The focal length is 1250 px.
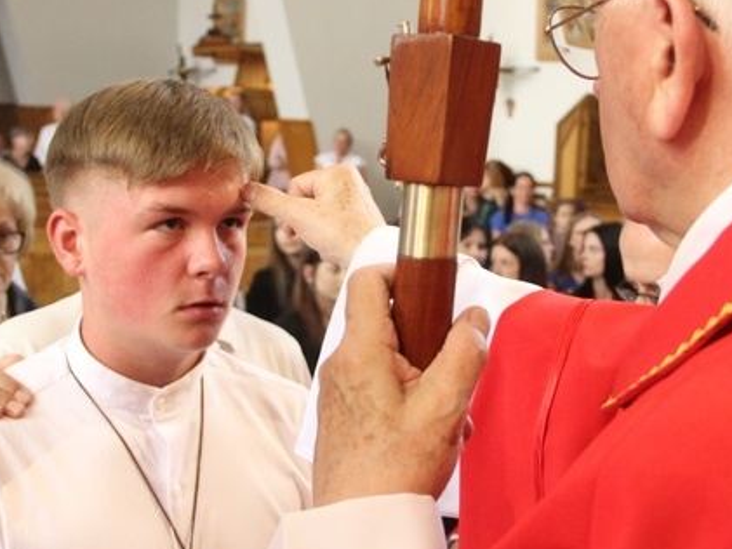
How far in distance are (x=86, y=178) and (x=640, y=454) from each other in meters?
1.31

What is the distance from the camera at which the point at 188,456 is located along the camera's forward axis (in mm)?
2088

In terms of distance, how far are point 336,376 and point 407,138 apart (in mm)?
267

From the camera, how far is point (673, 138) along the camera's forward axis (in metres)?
1.24

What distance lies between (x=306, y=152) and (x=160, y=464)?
10878 mm

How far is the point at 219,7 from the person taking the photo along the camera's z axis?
61.7 ft

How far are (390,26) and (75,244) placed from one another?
383 inches

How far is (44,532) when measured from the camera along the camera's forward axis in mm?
1845

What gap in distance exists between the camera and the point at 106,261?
2047 millimetres

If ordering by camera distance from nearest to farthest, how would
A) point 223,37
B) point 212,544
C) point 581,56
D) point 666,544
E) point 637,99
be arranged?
1. point 666,544
2. point 637,99
3. point 581,56
4. point 212,544
5. point 223,37

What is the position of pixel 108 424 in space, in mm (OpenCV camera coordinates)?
(-420, 245, 2049)

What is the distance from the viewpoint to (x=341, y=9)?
11.7 meters

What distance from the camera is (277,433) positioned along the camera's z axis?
2231 millimetres

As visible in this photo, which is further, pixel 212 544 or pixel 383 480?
pixel 212 544

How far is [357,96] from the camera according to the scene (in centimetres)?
1253

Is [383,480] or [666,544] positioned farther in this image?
[383,480]

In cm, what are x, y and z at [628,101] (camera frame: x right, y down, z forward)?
(27, -18, 127)

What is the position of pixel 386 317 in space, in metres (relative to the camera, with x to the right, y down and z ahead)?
(0.02, 0.05, 1.37)

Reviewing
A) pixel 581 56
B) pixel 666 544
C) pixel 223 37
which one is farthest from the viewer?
pixel 223 37

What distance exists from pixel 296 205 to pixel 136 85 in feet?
1.11

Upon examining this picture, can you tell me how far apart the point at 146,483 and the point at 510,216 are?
348 inches

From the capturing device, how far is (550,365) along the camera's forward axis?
1.67 metres
